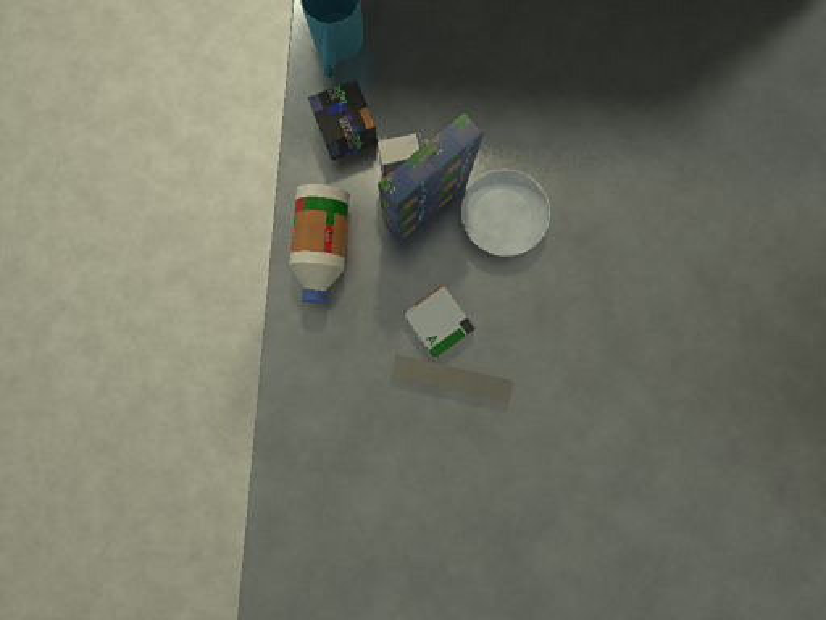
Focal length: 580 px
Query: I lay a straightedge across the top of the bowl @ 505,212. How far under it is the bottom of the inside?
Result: About 23 mm
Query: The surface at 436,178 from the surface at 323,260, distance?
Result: About 170 mm
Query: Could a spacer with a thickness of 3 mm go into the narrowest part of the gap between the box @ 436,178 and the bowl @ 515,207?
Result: Yep
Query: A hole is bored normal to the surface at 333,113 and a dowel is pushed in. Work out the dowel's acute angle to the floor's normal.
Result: About 0°
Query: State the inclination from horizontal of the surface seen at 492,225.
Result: About 0°
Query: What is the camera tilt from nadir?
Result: About 6°
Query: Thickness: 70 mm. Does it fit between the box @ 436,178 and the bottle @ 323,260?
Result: Nope
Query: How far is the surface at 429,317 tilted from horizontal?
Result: About 0°
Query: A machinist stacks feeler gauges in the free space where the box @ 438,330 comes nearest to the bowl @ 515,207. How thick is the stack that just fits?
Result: About 64 mm
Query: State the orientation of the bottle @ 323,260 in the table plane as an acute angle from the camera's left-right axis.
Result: About 86°
